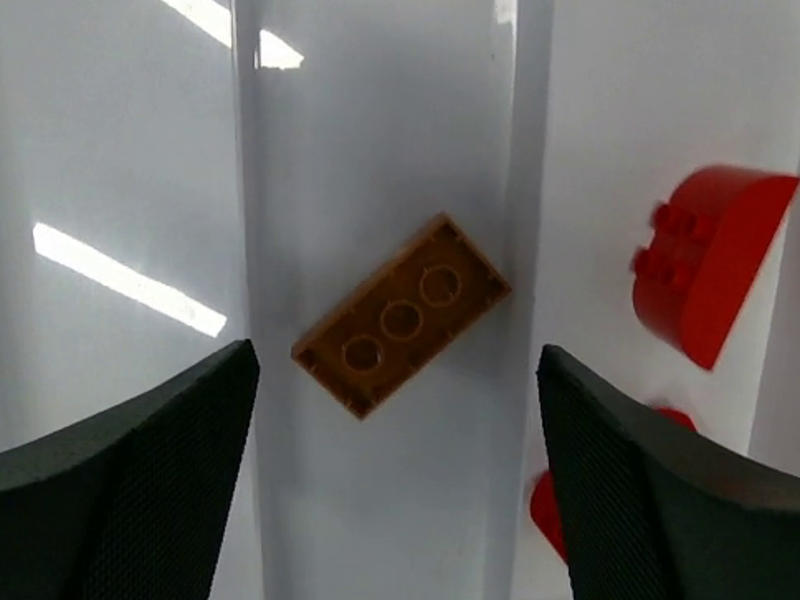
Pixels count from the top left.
1. To slide the red plastic bricks @ 704,257 toward the centre of the photo, which side of it should you push on, right or left?
right
2. If a robot asked for the item further left, in the camera's view, chose wrongly, which did it take, the red plastic bricks @ 704,257 or the small brown plastic brick @ 400,316?
the red plastic bricks
